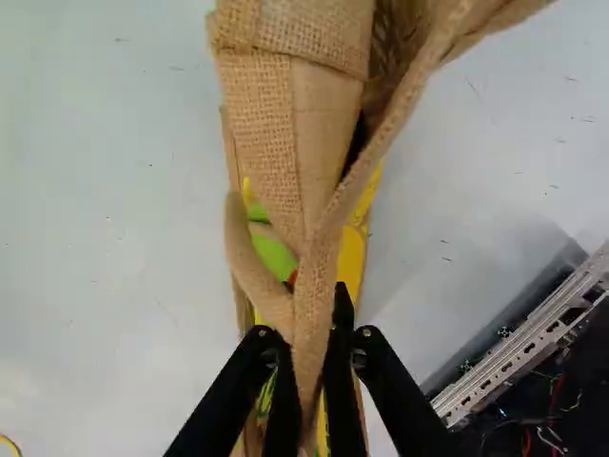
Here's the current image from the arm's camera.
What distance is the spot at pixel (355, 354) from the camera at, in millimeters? Depth: 123 millimeters.
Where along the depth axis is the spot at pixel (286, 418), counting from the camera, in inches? Maybe 3.4 inches.
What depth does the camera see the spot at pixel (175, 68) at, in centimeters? Roughly 30.1 centimeters from the viewpoint.
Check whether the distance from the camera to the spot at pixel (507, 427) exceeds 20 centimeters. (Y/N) Y
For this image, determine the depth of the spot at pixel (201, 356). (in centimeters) Somewhere near 47.6 centimeters.
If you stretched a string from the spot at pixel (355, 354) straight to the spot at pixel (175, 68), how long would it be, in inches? Approximately 15.7 inches.
